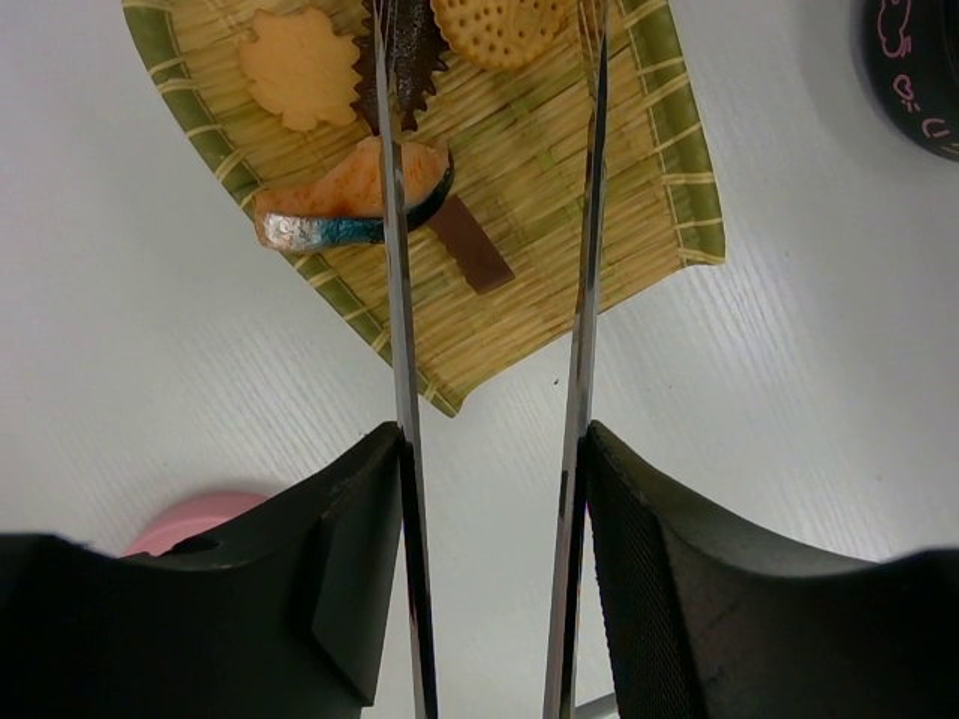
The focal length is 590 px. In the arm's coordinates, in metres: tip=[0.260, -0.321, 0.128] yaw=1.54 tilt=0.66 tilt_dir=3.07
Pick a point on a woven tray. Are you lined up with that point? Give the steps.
Woven tray: at (514, 126)
Going straight down, the gripper lands at: (487, 361)
Offset right in the picture ≈ 0.012 m
Offset up in the picture ≈ 0.090 m
Picture right, in the arm's axes = (cos(yaw), sin(yaw)) = (cos(1.54), sin(1.54)) = (0.031, 1.000)
Picture up, in the arm's axes = (-sin(yaw), cos(yaw)) = (-1.000, 0.031)
Move = offset right · picture right + offset up · picture up = 0.012 · (0.031, 1.000) + 0.090 · (-1.000, 0.031) = (-0.090, 0.015) m
Target = tip + move = (0.260, -0.321) + (-0.090, 0.015) = (0.170, -0.306) m
Distance to move = √((-0.090)² + 0.015²) = 0.091 m
Lined up (within 0.02 m)? 0.091 ≥ 0.02, so no
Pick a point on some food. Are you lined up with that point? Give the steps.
Food: at (297, 63)
Going straight down, the gripper lands at: (487, 361)
Offset right in the picture ≈ -0.065 m
Offset up in the picture ≈ 0.110 m
Picture right, in the arm's axes = (cos(yaw), sin(yaw)) = (cos(1.54), sin(1.54)) = (0.031, 1.000)
Picture up, in the arm's axes = (-sin(yaw), cos(yaw)) = (-1.000, 0.031)
Move = offset right · picture right + offset up · picture up = -0.065 · (0.031, 1.000) + 0.110 · (-1.000, 0.031) = (-0.112, -0.062) m
Target = tip + move = (0.260, -0.321) + (-0.112, -0.062) = (0.148, -0.383) m
Distance to move = √((-0.112)² + (-0.062)²) = 0.128 m
Lined up (within 0.02 m)? 0.128 ≥ 0.02, so no
